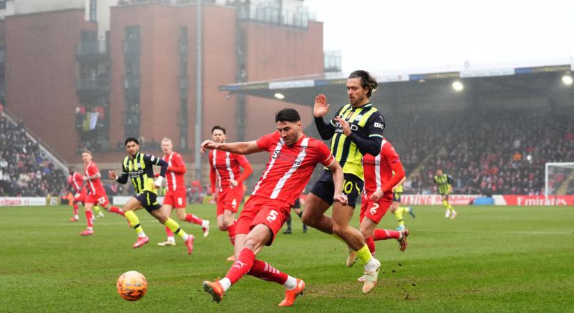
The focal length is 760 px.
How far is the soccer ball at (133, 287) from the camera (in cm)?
739.1
